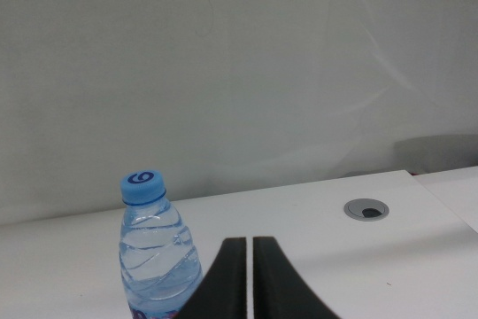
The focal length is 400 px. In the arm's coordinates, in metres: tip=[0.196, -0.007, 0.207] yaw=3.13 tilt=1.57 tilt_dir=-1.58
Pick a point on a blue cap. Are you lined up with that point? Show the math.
Blue cap: pixel (143, 190)
Where the gripper would land if it went straight down: below the picture
Gap right in the picture ≈ -0.074 m
Gap up in the picture ≈ 0.149 m
Picture right, in the arm's axes = (cos(yaw), sin(yaw)) = (cos(3.13), sin(3.13)) = (-1.000, 0.012)
Picture up, in the arm's axes = (-sin(yaw), cos(yaw)) = (-0.012, -1.000)
Move = gap right × picture right + gap up × picture up = -0.074 × (-1.000, 0.012) + 0.149 × (-0.012, -1.000) = (0.072, -0.150) m
Target = tip + move = (0.196, -0.007) + (0.072, -0.150) = (0.268, -0.157) m
Length of the move = √(0.072² + (-0.150)²) = 0.166 m
Lined up (within 0.02 m)? 0.166 ≥ 0.02, so no
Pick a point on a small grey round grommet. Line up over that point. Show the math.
Small grey round grommet: pixel (366, 209)
Where the gripper would land if it went straight down: below the picture
Gap right in the picture ≈ 0.147 m
Gap up in the picture ≈ 0.380 m
Picture right, in the arm's axes = (cos(yaw), sin(yaw)) = (cos(3.13), sin(3.13)) = (-1.000, 0.012)
Picture up, in the arm's axes = (-sin(yaw), cos(yaw)) = (-0.012, -1.000)
Move = gap right × picture right + gap up × picture up = 0.147 × (-1.000, 0.012) + 0.380 × (-0.012, -1.000) = (-0.152, -0.378) m
Target = tip + move = (0.196, -0.007) + (-0.152, -0.378) = (0.044, -0.385) m
Length of the move = √((-0.152)² + (-0.378)²) = 0.407 m
Lined up before the move (within 0.02 m)? 0.407 ≥ 0.02, so no
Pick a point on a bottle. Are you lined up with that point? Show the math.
Bottle: pixel (161, 268)
Where the gripper would land if it went straight down: below the picture
Gap right in the picture ≈ -0.070 m
Gap up in the picture ≈ 0.143 m
Picture right, in the arm's axes = (cos(yaw), sin(yaw)) = (cos(3.13), sin(3.13)) = (-1.000, 0.012)
Picture up, in the arm's axes = (-sin(yaw), cos(yaw)) = (-0.012, -1.000)
Move = gap right × picture right + gap up × picture up = -0.070 × (-1.000, 0.012) + 0.143 × (-0.012, -1.000) = (0.068, -0.144) m
Target = tip + move = (0.196, -0.007) + (0.068, -0.144) = (0.264, -0.151) m
Length of the move = √(0.068² + (-0.144)²) = 0.159 m
Lined up (within 0.02 m)? 0.159 ≥ 0.02, so no
